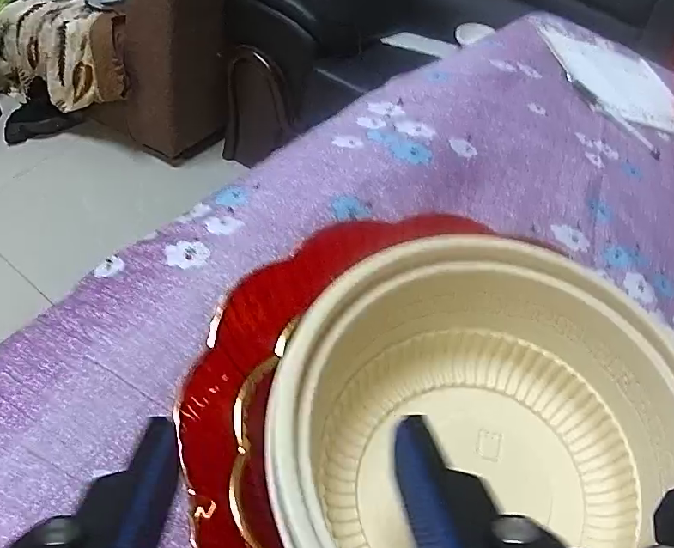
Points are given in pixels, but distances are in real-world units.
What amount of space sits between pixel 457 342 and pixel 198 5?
1.273m

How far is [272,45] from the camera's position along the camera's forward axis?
1247mm

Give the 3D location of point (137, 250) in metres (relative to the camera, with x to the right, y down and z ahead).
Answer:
(-0.098, -0.012, 0.249)

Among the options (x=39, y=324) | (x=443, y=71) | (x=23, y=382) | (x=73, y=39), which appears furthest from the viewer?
(x=73, y=39)

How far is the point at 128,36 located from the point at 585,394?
1419 millimetres

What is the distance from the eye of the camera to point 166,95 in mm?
1312

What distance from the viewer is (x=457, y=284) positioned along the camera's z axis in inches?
6.85

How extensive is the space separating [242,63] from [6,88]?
107.0 centimetres

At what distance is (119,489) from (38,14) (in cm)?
186.0

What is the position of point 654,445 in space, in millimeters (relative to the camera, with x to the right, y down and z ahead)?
(109, 56, 150)

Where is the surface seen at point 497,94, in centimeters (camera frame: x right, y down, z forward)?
(13.8, -15.1, 42.0)

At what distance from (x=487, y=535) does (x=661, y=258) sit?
0.325 m

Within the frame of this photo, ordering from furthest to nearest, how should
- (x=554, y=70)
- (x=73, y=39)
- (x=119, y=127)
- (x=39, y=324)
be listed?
(x=119, y=127), (x=73, y=39), (x=554, y=70), (x=39, y=324)

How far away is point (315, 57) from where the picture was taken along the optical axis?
1.212 m

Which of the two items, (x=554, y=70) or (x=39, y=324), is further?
(x=554, y=70)

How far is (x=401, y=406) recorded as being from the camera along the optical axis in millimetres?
176

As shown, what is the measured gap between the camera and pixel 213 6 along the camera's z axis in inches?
47.90

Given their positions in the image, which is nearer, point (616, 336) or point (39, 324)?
point (616, 336)

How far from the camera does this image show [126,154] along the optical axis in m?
1.515

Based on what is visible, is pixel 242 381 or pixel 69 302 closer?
pixel 242 381

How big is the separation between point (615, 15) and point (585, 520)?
149.4 centimetres

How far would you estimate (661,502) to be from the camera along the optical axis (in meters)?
0.114

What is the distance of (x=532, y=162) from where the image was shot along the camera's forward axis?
0.362 m
